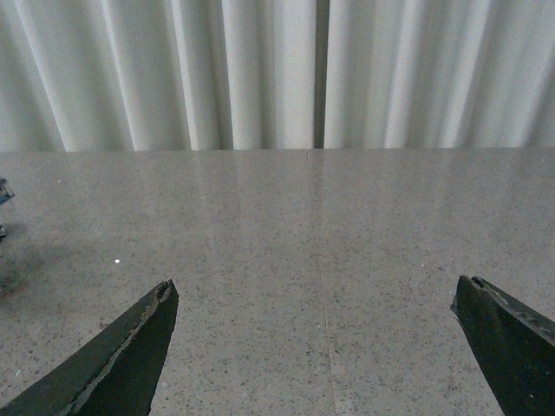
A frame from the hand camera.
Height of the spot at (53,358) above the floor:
0.0 cm
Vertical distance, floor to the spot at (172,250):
0.0 cm
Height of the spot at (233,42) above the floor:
18.6 cm
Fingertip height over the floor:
16.3 cm
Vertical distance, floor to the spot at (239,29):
20.6 cm
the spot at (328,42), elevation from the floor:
18.4 cm
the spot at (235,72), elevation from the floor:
13.7 cm
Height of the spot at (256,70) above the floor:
13.8 cm
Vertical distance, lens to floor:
23.3 cm
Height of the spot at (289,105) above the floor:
7.8 cm
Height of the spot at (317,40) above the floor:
18.7 cm
